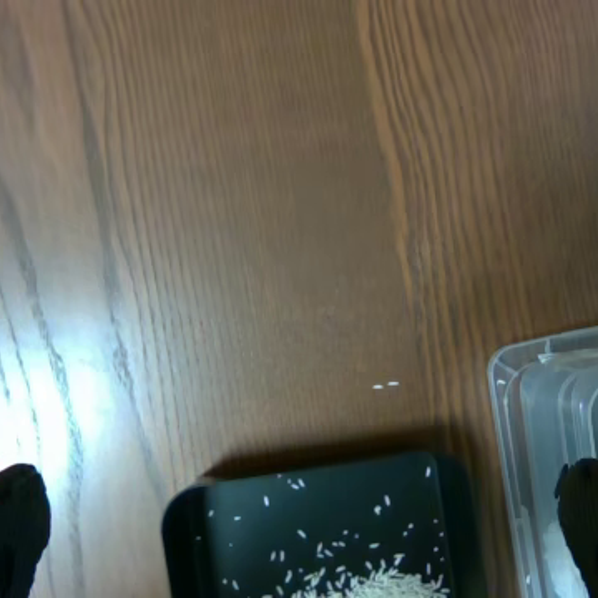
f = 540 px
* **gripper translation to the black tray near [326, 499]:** 2 cm to the right / 21 cm down / 20 cm forward
